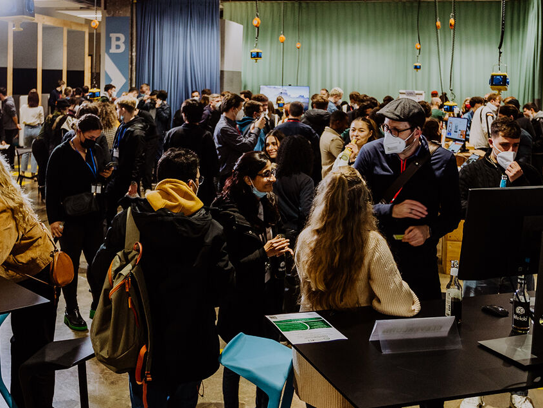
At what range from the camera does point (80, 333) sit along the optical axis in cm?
445

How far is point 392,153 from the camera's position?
129 inches

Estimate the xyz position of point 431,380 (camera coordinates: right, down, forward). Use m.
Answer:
(0.45, 0.50, 2.04)

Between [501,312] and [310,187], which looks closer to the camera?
[501,312]

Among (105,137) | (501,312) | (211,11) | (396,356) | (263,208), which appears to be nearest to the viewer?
(396,356)

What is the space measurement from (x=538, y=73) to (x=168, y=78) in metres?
7.82

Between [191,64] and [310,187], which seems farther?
[191,64]

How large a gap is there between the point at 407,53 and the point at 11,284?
14.9 metres

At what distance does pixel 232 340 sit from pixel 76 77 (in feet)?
48.0

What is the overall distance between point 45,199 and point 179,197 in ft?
7.30

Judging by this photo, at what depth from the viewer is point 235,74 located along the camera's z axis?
14329 millimetres

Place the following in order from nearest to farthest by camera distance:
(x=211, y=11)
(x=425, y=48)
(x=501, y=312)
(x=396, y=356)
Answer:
(x=396, y=356)
(x=501, y=312)
(x=211, y=11)
(x=425, y=48)

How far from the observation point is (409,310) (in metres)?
2.49

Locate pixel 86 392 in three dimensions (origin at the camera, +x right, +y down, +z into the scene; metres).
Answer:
(-0.73, 0.74, 2.76)

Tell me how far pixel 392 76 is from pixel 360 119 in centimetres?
1141

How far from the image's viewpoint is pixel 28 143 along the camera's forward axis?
33.1 ft

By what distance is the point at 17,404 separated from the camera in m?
3.09

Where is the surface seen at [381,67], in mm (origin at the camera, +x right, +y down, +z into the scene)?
(2590, -3230, 16700)

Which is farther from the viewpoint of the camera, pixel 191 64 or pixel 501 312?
pixel 191 64

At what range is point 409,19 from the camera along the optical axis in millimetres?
16428

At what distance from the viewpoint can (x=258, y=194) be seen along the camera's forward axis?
3284 mm

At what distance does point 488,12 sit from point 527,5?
32.9 inches

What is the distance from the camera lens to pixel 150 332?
2.34m
